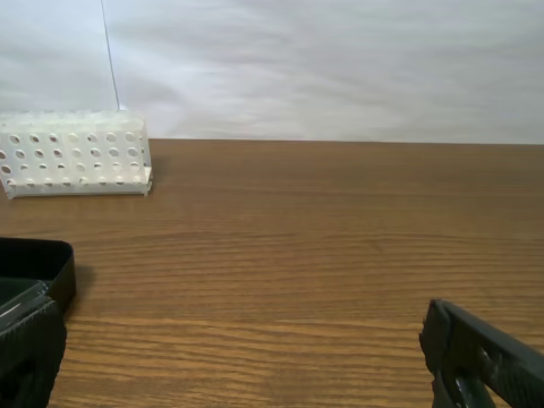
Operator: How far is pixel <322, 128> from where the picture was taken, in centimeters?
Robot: It's about 62.8 centimetres away.
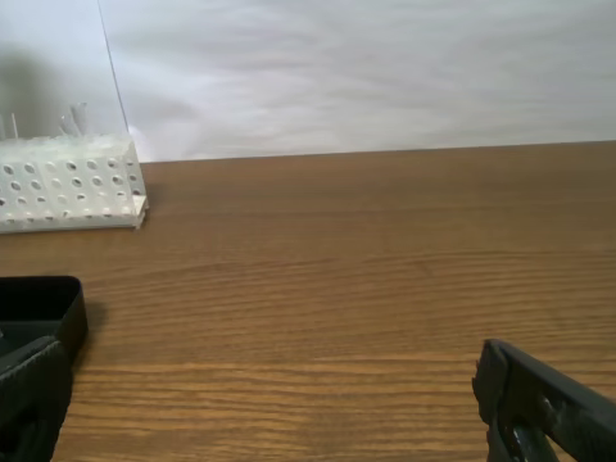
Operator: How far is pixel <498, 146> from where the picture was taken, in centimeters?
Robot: It's about 64.9 centimetres away.
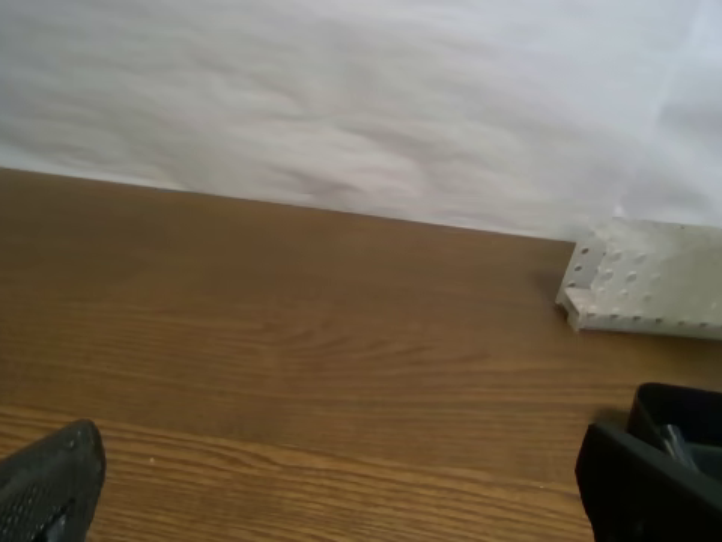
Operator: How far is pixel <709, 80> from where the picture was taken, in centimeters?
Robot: It's about 54.6 centimetres away.
